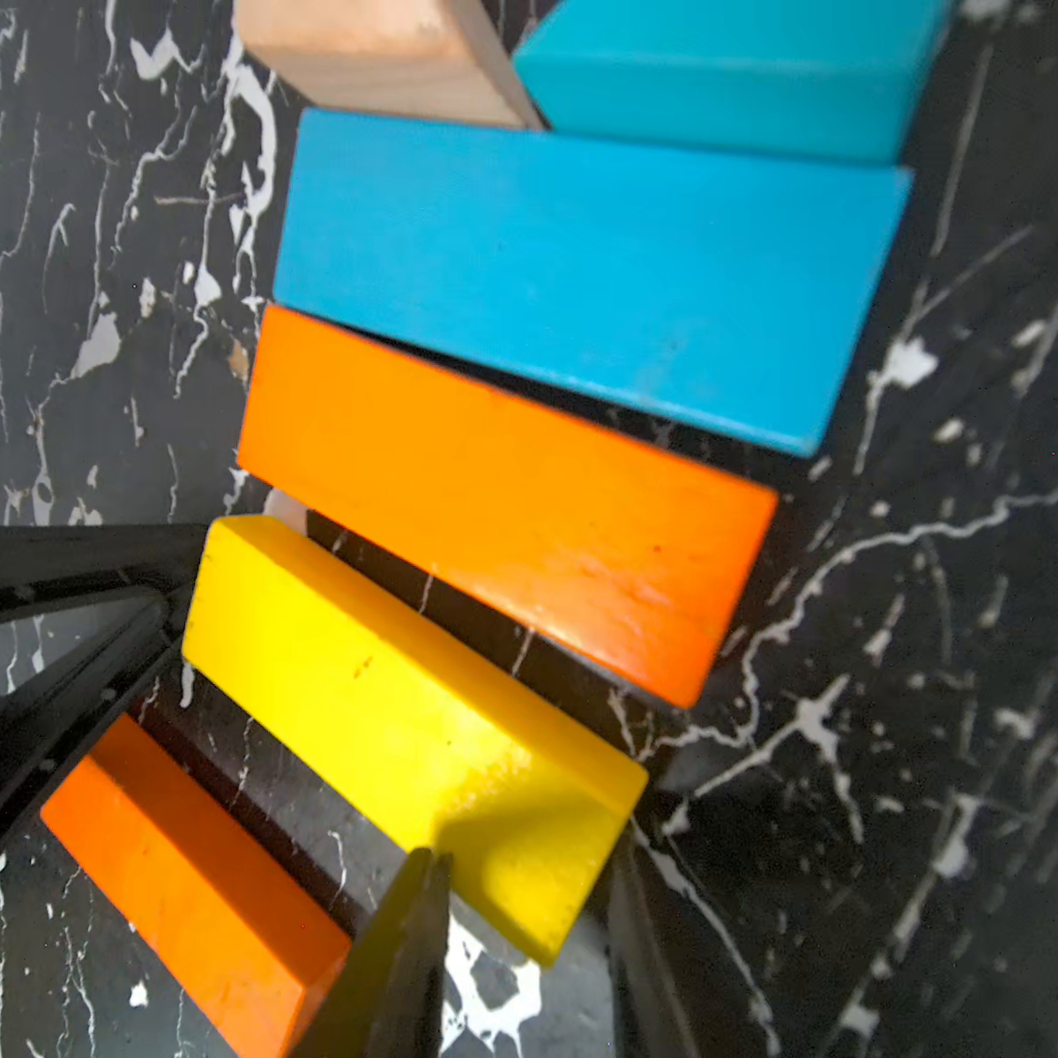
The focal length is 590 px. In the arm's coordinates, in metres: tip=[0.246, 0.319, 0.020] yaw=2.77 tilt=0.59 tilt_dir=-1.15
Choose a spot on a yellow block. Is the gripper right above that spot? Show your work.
Yellow block: at (475, 773)
Where the gripper would land: (534, 874)
Offset right in the image ≈ -0.004 m
Offset up in the image ≈ 0.020 m
Image right, in the arm's axes = (cos(yaw), sin(yaw)) = (cos(2.77), sin(2.77)) = (-0.932, 0.363)
Image up, in the arm's axes = (-sin(yaw), cos(yaw)) = (-0.363, -0.932)
Move = offset right × image right + offset up × image up = -0.004 × (-0.932, 0.363) + 0.020 × (-0.363, -0.932) = (-0.004, -0.020) m
Goal = tip + move = (0.246, 0.319) + (-0.004, -0.020) = (0.242, 0.299) m
Distance to move = √((-0.004)² + (-0.020)²) = 0.02040 m
Lined up (within 0.02 m)? 0.02040 ≥ 0.02, so no
